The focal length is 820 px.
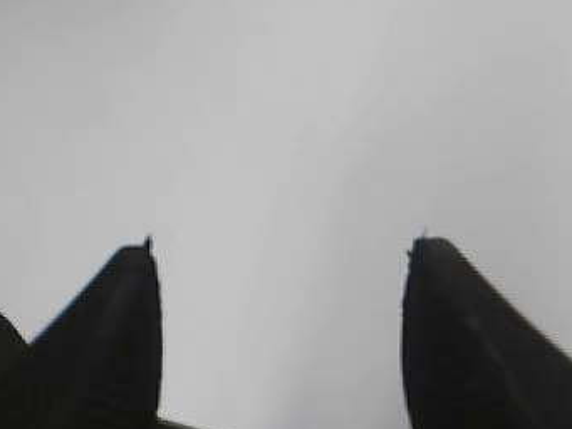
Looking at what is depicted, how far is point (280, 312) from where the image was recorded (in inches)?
12.90

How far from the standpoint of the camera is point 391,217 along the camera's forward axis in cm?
34.1

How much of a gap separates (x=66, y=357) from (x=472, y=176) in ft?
0.919

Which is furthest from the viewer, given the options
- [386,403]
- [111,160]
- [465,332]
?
[111,160]

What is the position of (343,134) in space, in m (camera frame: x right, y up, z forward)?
(0.025, 0.035, 0.354)

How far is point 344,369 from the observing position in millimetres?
320

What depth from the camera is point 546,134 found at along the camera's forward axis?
0.354m

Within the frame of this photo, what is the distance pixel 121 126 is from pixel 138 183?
0.094 feet

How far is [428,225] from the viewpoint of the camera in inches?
13.36

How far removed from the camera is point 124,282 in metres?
0.104

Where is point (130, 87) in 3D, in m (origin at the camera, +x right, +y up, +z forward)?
(-0.070, 0.056, 0.364)

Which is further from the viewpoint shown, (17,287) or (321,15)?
(321,15)

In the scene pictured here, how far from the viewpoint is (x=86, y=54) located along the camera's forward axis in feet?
1.217

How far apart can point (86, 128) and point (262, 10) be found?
0.098 metres

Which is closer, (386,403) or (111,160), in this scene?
(386,403)

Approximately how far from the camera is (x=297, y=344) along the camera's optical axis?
32.3cm

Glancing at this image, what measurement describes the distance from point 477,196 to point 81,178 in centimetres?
16.7

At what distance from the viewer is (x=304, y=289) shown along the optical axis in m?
0.331

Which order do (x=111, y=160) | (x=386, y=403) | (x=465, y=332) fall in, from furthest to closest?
(x=111, y=160) → (x=386, y=403) → (x=465, y=332)

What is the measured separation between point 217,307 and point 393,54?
139 mm

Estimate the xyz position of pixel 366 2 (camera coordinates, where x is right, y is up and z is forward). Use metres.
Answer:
(0.038, 0.100, 0.379)

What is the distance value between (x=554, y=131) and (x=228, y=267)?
0.152 meters

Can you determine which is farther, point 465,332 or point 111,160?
point 111,160
